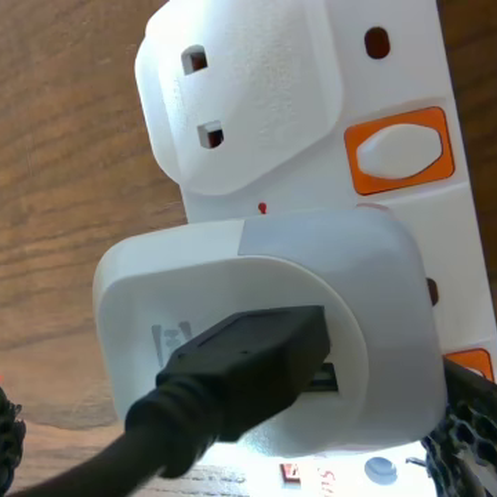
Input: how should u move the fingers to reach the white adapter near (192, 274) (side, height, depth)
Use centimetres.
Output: 0.1 centimeters left, then 3.3 centimeters up, then 0.0 centimeters forward
